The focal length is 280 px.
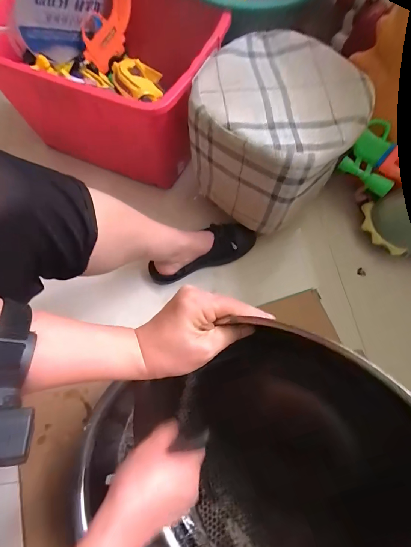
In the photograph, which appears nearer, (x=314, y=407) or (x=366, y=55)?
(x=314, y=407)

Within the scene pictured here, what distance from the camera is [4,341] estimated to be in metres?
0.201

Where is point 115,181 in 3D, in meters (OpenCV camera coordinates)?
(-0.244, -0.251, 0.768)

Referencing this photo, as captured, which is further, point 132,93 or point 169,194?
point 169,194

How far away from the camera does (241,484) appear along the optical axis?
372mm

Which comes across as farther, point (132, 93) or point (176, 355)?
point (132, 93)

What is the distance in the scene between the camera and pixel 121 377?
24.8cm

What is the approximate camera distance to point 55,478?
47.2 centimetres

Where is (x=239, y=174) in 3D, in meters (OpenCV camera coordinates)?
(0.059, -0.173, 0.491)

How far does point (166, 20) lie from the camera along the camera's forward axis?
56.1cm

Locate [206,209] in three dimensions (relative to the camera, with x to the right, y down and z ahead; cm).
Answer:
(0.3, -15.7, 68.7)

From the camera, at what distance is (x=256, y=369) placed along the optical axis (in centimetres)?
41.2

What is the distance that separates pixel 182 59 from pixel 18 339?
27.50 inches

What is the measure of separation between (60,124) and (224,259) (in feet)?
1.558

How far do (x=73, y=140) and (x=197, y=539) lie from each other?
782 mm

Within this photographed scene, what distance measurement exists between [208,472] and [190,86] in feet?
1.946

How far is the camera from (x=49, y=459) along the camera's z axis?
49.0cm

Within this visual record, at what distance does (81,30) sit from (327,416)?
0.867m

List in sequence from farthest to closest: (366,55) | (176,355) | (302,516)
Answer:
(366,55), (302,516), (176,355)

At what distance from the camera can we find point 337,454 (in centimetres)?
34.8

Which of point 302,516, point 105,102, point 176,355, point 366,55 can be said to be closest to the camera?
point 176,355

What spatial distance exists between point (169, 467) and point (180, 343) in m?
0.138

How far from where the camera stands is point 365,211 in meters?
0.638
